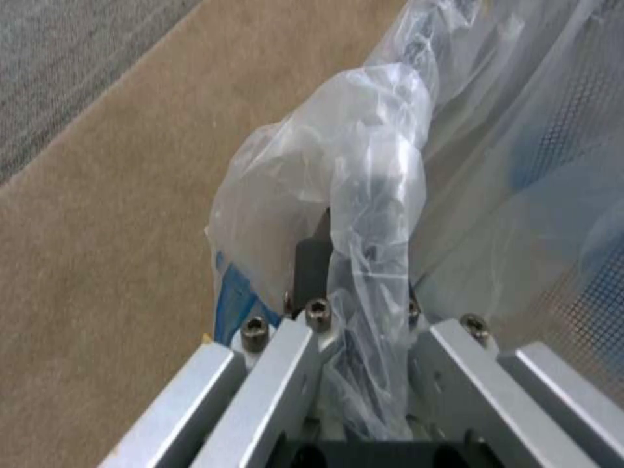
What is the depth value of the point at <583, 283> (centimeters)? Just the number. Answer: 19
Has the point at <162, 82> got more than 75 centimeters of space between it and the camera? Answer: no
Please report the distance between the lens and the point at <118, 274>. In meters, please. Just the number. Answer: 0.40
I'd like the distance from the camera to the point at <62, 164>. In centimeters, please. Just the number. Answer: 42
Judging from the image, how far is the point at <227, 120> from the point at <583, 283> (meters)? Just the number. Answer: 0.48
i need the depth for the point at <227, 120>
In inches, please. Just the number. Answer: 21
